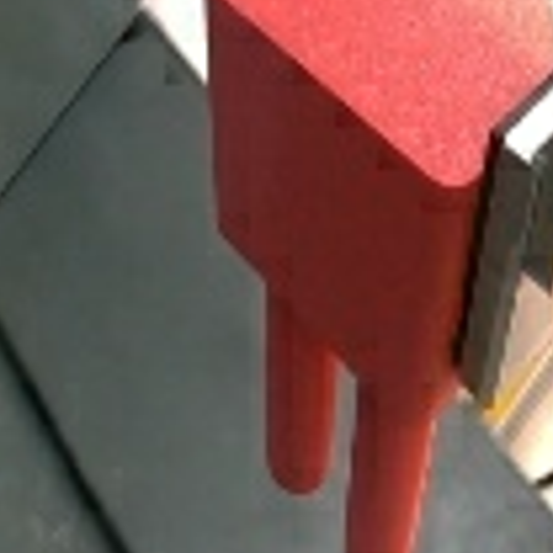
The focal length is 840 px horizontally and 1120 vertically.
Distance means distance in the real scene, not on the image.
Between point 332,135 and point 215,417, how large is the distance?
1.171 feet

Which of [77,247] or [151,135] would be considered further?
[151,135]

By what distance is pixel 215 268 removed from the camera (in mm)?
528

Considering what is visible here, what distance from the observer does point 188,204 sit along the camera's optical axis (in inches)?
21.93

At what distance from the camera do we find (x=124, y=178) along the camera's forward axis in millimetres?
567

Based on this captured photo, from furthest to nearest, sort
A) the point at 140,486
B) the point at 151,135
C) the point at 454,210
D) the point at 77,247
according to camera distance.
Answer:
the point at 151,135 > the point at 77,247 > the point at 140,486 > the point at 454,210

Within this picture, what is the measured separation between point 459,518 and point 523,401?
0.13m

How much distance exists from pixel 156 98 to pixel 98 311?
0.15 m

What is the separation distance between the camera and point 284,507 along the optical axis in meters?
0.44

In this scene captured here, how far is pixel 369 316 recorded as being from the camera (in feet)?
0.43

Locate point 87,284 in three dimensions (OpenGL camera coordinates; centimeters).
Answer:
(-11.5, -0.5, -51.7)

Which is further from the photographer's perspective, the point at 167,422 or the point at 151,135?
the point at 151,135

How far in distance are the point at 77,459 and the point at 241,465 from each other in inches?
3.49

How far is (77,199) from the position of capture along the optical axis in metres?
0.56

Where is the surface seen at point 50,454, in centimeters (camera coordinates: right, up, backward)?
(-12.3, -7.4, -45.6)

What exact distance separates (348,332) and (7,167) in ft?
1.52

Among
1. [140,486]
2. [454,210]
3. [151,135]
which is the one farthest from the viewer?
[151,135]

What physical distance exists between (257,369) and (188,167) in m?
0.14

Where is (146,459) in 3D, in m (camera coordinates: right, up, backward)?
(-0.070, -0.075, -0.452)

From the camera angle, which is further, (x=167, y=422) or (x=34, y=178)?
(x=34, y=178)

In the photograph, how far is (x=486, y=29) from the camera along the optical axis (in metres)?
0.13

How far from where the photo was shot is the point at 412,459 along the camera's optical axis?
168 millimetres

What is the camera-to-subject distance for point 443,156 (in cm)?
11.5
